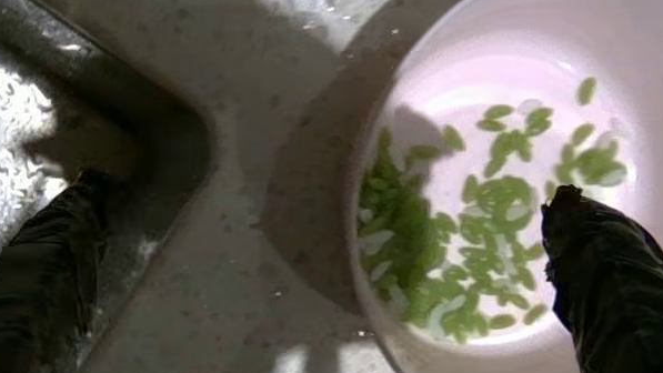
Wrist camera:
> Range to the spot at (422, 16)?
about 23cm
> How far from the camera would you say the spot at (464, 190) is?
about 23cm
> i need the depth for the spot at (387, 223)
about 22cm
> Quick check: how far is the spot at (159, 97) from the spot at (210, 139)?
about 2cm
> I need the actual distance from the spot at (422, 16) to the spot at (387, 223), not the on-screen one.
about 6cm
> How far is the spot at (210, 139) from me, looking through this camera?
about 21cm
